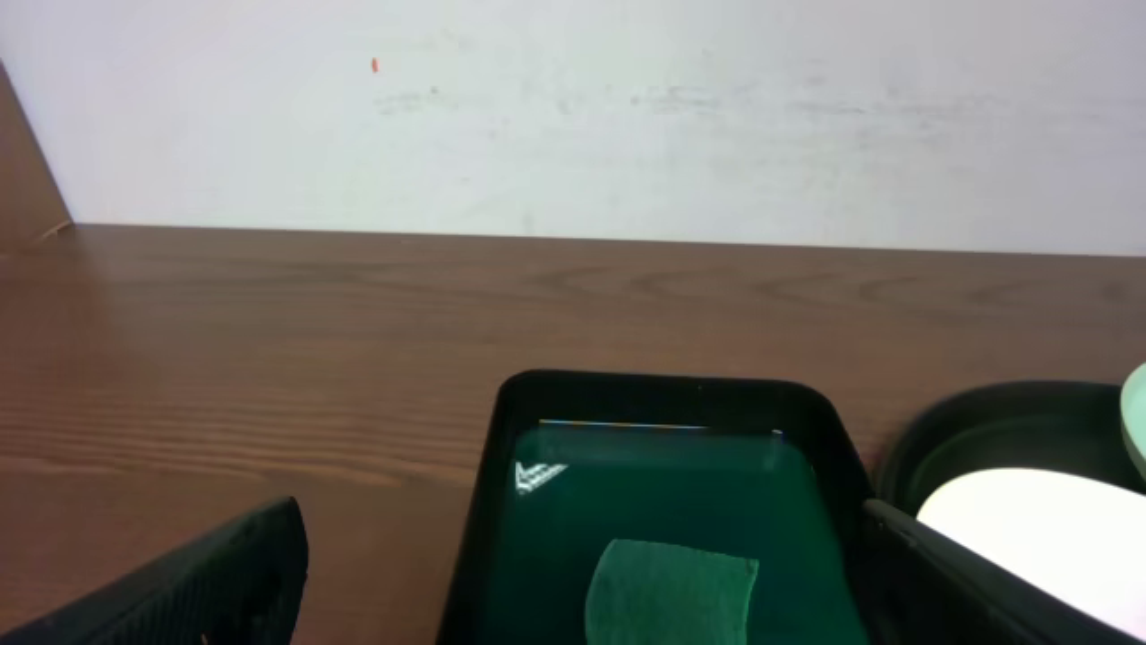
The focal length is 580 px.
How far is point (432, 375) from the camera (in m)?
0.404
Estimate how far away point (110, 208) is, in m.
0.590
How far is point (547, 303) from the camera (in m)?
0.492
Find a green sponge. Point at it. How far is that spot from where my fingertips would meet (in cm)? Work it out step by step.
Where the fingertips would meet: at (573, 529), depth ≈ 9.5 cm
Green sponge: at (670, 592), depth ≈ 23.5 cm
Ahead = object depth - fingertip depth = 23.5 - 9.5 = 14.0 cm
Right of the fingertips ≈ 3.8 cm
Down from the fingertips ≈ 7.5 cm
Distance = sqrt(ahead^2 + right^2 + down^2) = sqrt(14.0^2 + 3.8^2 + 7.5^2) = 16.3 cm
